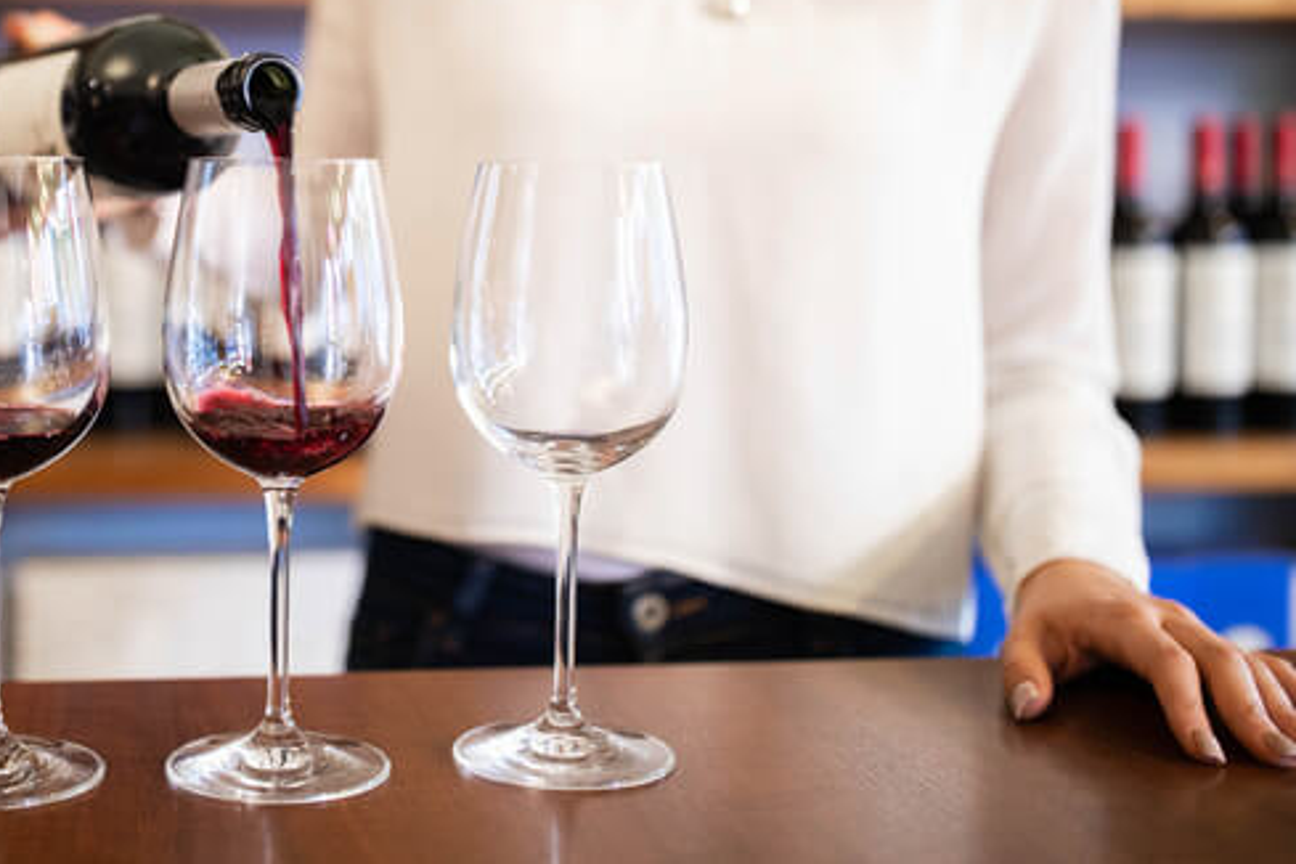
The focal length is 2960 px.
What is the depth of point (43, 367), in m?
1.16
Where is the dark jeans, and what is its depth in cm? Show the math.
Position in the image: (608, 616)
Edge pixels: (359, 600), (952, 648)
Size in pixels = sqrt((952 - 359)**2 + (648 - 600)**2) = 595 px
Physical size ~ 31.8 cm
Distance = focal length * physical size / size in pixels = 2960 * 31.8 / 595 = 158.2 cm
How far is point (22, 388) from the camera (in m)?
1.16
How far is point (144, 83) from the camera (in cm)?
135.9
